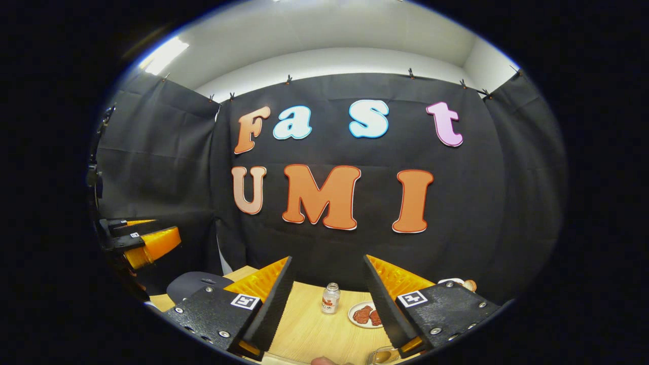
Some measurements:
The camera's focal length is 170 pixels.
Q: How far from the surface at (383, 77) is the surface at (248, 132)?
Options: 841 mm | 1678 mm
A: 841 mm
Q: which is nearer, the surface at (248, 132) or the surface at (406, 248)
Options: the surface at (406, 248) | the surface at (248, 132)
A: the surface at (406, 248)
Q: Quick check: how far is the surface at (261, 176) from the surface at (203, 190)?
Options: 394 mm | 208 mm
A: 394 mm
Q: So how far away from us is the surface at (203, 190) in this picture?
Options: 754 mm | 1544 mm | 368 mm | 3162 mm
A: 754 mm
Q: Is the surface at (209, 198) at a shallower depth than the surface at (383, 77)?
Options: Yes | No
A: No
Q: What's the camera depth reading for the surface at (321, 176)?
Options: 468 mm | 715 mm
A: 715 mm
Q: Checking: how far is the surface at (406, 248) from the surface at (321, 176)?
Options: 252 mm | 532 mm
A: 532 mm
